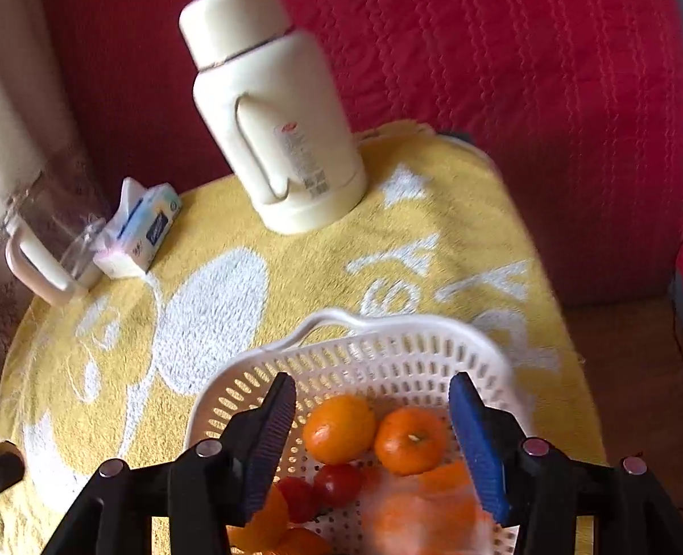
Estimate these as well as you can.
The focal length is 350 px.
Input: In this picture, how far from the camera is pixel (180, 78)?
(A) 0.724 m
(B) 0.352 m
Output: A
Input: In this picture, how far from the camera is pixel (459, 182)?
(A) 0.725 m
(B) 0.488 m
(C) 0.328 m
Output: C
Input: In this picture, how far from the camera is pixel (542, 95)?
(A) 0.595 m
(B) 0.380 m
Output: A
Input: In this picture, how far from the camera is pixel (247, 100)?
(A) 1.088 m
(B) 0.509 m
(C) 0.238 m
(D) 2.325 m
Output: C
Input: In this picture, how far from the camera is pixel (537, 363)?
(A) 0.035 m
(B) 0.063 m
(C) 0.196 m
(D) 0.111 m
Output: C
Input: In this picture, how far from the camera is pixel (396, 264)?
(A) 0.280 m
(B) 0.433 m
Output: A
